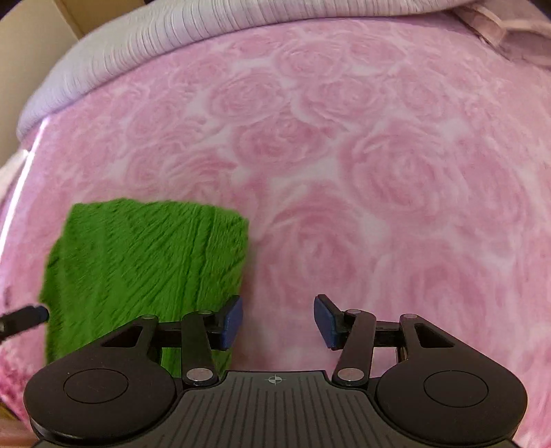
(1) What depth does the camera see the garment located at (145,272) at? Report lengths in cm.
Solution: 15.8
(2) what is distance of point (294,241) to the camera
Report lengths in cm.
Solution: 19.5
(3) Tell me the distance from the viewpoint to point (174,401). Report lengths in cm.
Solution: 4.7
